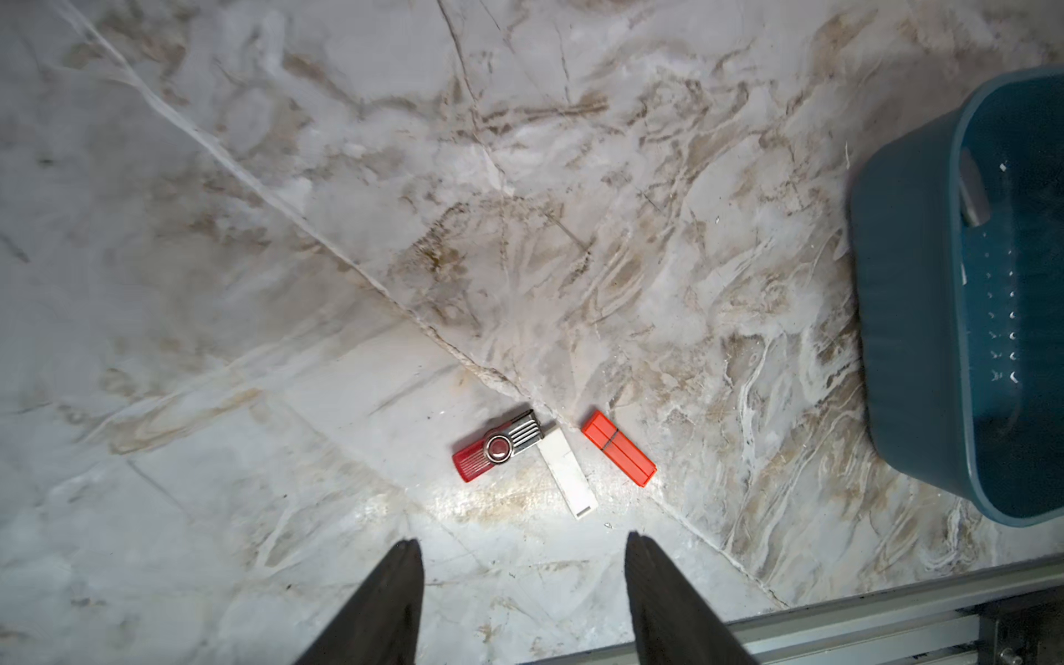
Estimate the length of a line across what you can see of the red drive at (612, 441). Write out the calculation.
Physical size ≈ 5.5 cm
Opposite edges: (589, 420), (649, 477)
Size in pixels = √((649 - 589)² + (477 - 420)²) = 83 px
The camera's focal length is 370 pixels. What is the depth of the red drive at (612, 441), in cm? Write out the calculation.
Distance from the camera = focal length × physical size / size in pixels = 370 × 5.5 / 83 = 24.5 cm
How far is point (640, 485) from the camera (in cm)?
24.1
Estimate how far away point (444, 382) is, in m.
0.222
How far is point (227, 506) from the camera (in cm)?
20.5
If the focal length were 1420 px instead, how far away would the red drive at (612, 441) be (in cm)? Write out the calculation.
Distance from the camera = focal length × physical size / size in pixels = 1420 × 5.5 / 83 = 94.1 cm
